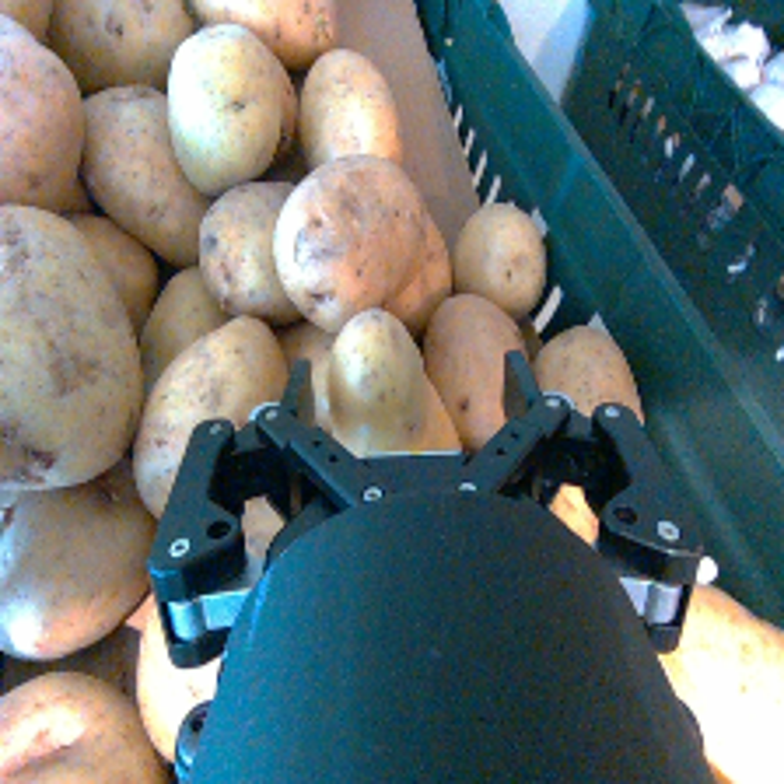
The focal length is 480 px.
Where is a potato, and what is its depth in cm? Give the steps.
Location: (131, 169)
Endpoints: (95, 199), (176, 166)
Apparent size = √((176 − 95)² + (199 − 166)²) = 87 px
Actual size ≈ 5.1 cm
Distance from the camera = focal length × actual size ÷ apparent size = 480 × 5.1 ÷ 87 = 28.1 cm
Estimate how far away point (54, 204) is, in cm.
26.2
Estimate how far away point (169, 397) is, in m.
0.219
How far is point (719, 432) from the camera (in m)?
0.239
